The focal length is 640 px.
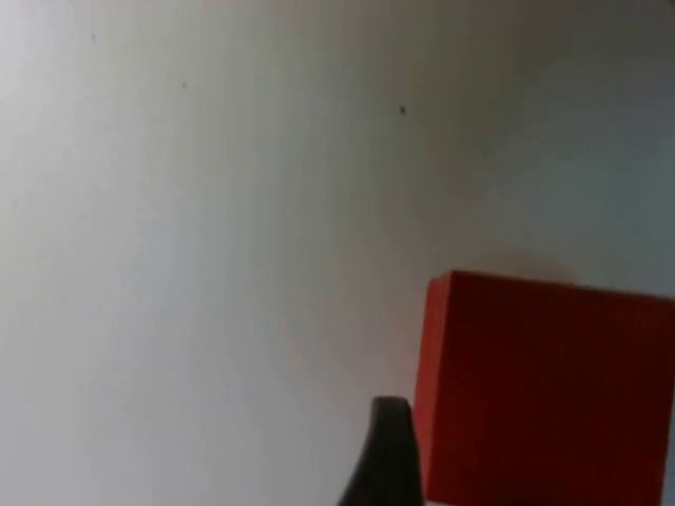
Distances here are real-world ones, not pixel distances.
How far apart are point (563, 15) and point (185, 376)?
0.155 metres

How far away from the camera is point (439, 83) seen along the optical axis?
0.632 feet

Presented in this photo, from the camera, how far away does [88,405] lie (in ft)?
0.629

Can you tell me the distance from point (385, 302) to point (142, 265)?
0.073m

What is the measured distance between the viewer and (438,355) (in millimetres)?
142

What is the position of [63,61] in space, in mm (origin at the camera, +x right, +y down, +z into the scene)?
(-83, -64, 197)

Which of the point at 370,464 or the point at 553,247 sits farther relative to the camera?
the point at 553,247

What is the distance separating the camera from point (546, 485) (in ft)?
0.450

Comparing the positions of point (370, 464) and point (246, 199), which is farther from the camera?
point (246, 199)

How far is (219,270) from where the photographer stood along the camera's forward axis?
0.631ft

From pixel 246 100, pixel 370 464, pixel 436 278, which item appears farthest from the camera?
pixel 246 100

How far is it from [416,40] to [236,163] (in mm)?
65

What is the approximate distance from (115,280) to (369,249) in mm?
77

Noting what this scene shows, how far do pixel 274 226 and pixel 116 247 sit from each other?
0.048 meters

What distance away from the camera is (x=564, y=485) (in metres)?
0.137

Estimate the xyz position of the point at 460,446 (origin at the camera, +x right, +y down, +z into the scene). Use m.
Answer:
(0.026, 0.037, 0.137)

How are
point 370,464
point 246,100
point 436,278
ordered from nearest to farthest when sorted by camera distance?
point 370,464, point 436,278, point 246,100

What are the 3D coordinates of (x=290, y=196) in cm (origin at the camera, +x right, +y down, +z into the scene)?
(-1.4, -2.3, 19.3)

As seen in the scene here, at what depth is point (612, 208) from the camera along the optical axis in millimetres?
189

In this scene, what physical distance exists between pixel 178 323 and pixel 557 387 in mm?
109

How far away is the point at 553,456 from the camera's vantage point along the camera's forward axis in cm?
13.7

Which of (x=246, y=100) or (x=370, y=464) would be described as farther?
(x=246, y=100)

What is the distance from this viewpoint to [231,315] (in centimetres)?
19.2
